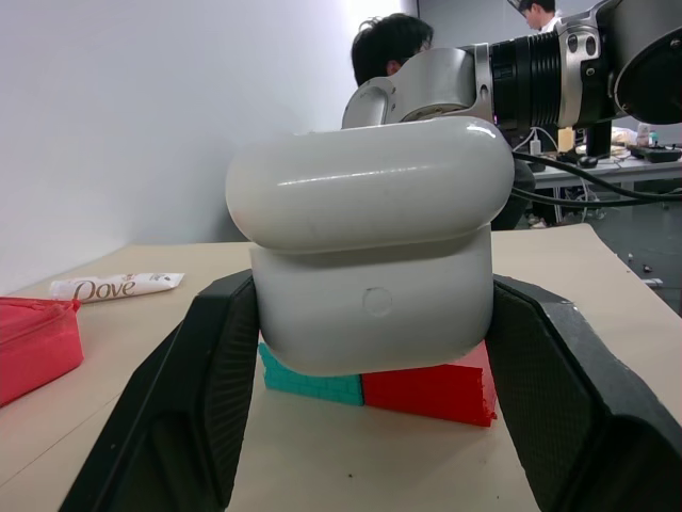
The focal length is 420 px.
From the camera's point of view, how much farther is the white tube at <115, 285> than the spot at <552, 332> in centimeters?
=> 51.2
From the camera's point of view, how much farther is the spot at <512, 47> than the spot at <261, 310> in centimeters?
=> 16.0
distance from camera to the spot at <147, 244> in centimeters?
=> 87.2
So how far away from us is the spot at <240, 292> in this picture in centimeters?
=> 8.1
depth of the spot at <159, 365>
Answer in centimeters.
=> 6.5
